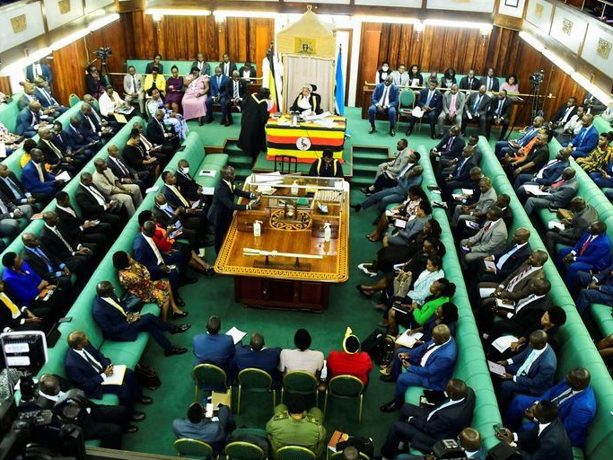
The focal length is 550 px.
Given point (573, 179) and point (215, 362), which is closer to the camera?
point (215, 362)

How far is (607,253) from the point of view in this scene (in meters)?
7.39

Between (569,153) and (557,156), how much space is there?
0.20 m

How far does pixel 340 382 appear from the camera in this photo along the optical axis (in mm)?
5656

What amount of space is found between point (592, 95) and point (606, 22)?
4.41 ft

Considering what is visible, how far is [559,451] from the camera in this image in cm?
466

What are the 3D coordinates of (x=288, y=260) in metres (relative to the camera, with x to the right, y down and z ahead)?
(-0.25, 0.42, 7.50)

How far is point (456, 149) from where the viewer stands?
10.8m

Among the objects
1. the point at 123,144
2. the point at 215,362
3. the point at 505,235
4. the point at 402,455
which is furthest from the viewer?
the point at 123,144

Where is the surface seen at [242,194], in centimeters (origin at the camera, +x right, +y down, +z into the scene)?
(-98, -54, 845)

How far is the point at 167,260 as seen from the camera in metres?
7.83

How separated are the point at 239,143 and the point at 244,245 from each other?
4.38m

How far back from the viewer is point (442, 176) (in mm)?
10338

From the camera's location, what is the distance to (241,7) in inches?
562

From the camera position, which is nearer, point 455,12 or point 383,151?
point 383,151

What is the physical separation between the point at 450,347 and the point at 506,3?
11143mm

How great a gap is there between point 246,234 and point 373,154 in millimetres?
4917

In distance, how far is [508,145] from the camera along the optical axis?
448 inches

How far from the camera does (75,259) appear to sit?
749 centimetres

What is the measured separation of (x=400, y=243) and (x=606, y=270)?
2.68 meters

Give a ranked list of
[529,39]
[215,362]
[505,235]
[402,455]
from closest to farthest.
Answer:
[402,455] < [215,362] < [505,235] < [529,39]

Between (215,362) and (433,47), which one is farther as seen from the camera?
(433,47)

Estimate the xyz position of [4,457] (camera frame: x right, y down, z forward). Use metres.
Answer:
(-1.25, 0.95, 2.26)
